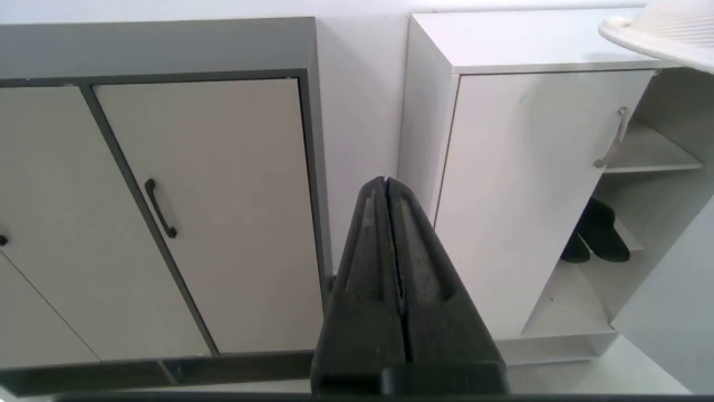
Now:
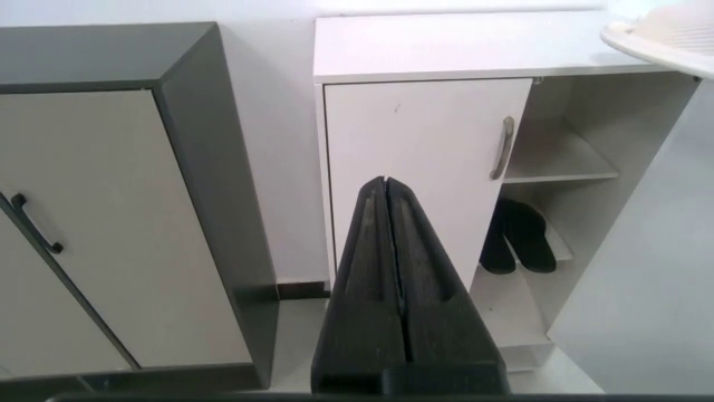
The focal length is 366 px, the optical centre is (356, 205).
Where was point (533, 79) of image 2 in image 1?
[654, 71]
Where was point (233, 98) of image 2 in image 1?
[320, 91]
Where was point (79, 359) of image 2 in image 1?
[164, 344]
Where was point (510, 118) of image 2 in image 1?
[625, 109]
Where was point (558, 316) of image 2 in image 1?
[624, 305]
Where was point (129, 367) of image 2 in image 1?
[209, 353]
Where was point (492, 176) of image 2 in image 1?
[596, 166]
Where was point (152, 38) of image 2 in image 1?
[266, 31]
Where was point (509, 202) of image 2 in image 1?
hidden
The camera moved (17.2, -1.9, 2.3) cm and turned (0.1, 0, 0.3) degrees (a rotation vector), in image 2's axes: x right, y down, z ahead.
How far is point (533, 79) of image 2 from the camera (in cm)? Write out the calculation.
Match in image 1: (654, 71)
Lens distortion: small
Corrected for the turn = (654, 71) rotated by (-0.1, 0, -0.3) degrees = (653, 70)
Parallax in x = 653 - 533 = 120 px
Pixels from centre = 653 - 356 = 297 px
Depth = (focal length * move right - pixels from centre * move ahead) / parallax = (366 * 17.2 - 297 * 2.3) / 120 = (6295.2 - 683.1) / 120 = 5612.1 / 120 = 46.8 cm
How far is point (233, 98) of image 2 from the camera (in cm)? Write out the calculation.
Match in image 1: (320, 91)
Lens distortion: small
Corrected for the turn = (320, 91) rotated by (-0.1, 0, -0.3) degrees = (319, 92)
Parallax in x = 319 - 233 = 86 px
Pixels from centre = 319 - 356 = -37 px
Depth = (focal length * move right - pixels from centre * move ahead) / parallax = (366 * 17.2 - (-37) * 2.3) / 86 = (6295.2 - (-85.1)) / 86 = 6380.3 / 86 = 74.2 cm
